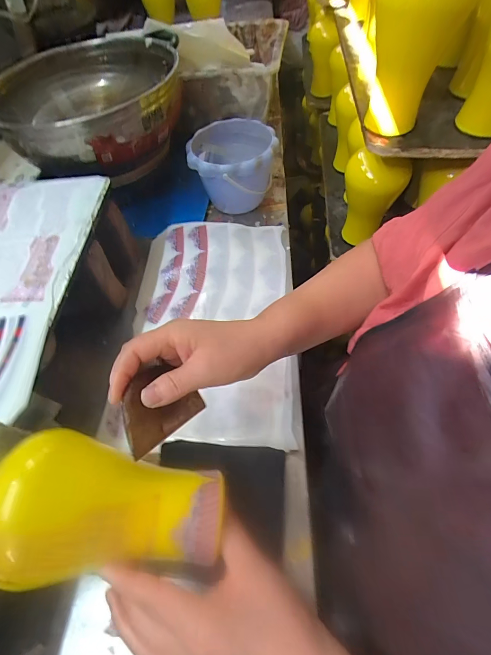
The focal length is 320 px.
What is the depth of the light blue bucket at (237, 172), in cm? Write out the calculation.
Edges: (234, 118), (234, 215)
True size ≈ 18.2 cm
Apparent size = 215 - 118 = 97 px
Distance from the camera = focal length × true size / apparent size = 320 × 18.2 / 97 = 60.0 cm
